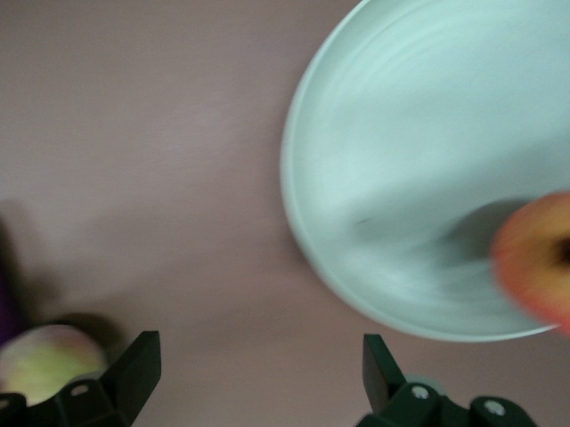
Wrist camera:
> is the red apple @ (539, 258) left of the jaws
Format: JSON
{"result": false}
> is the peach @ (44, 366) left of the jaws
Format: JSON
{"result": true}
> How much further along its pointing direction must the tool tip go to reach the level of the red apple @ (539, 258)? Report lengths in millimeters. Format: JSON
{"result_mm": 8}
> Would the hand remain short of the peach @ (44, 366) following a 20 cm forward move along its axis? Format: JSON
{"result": false}
